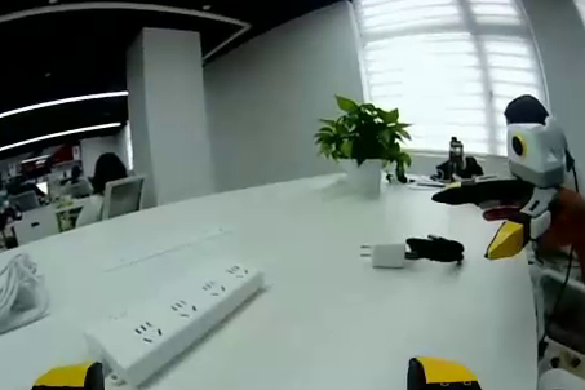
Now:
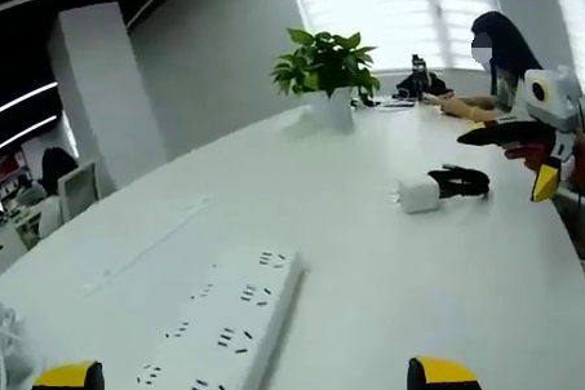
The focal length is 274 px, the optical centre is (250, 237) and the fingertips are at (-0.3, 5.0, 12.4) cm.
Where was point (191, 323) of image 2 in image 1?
[161, 295]
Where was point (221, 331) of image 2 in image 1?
[177, 301]
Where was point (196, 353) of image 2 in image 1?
[155, 309]
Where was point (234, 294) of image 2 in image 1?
[199, 284]
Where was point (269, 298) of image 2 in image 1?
[221, 293]
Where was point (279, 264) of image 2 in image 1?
[241, 275]
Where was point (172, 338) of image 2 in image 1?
[143, 301]
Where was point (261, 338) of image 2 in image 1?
[203, 313]
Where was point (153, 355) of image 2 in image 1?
[126, 307]
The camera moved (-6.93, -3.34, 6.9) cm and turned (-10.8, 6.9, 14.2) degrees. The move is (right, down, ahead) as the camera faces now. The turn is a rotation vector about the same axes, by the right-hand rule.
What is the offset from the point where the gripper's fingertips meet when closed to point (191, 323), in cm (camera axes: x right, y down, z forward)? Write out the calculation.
In image 1: (161, 295)
Lens distortion: small
With the camera's turn undone = (161, 295) rotated by (10.8, -6.9, -14.2) degrees = (138, 269)
Disparity in y = 269 - 323 = -54 px
Pixels from centre = 269 - 237 = 32 px
Depth = (focal length * move down - pixels from centre * move ahead) / disparity = (274 * (-3.34) - 32 * 6.9) / (-54) = (-915.16 - 220.8) / (-54) = -1135.96 / (-54) = 21.0 cm
Right of the camera ~ -4.7 cm
Down from the camera ~ 6.9 cm
From the fingertips = (right, down, depth) - fingertips = (-4.7, 6.9, 21.0) - (-0.3, 5.0, 12.4) = (-4.4, 1.9, 8.6) cm
If I closed now, would that point be between the fingertips? no
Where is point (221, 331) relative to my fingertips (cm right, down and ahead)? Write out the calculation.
In image 1: (177, 301)
Lens distortion: small
With the camera's turn undone = (177, 301) rotated by (10.8, -6.9, -14.2) degrees = (156, 270)
Disparity in x = 156 - 221 = -65 px
Pixels from centre = 156 - 250 = -94 px
Depth = (focal length * move right - pixels from centre * move ahead) / disparity = (274 * (-6.93) - (-94) * 6.9) / (-65) = (-1898.82 - (-648.6)) / (-65) = -1250.22 / (-65) = 19.2 cm
Right of the camera ~ -2.1 cm
Down from the camera ~ 6.8 cm
From the fingertips = (right, down, depth) - fingertips = (-2.1, 6.8, 19.2) - (-0.3, 5.0, 12.4) = (-1.8, 1.8, 6.8) cm
If I closed now, would that point be between the fingertips? no
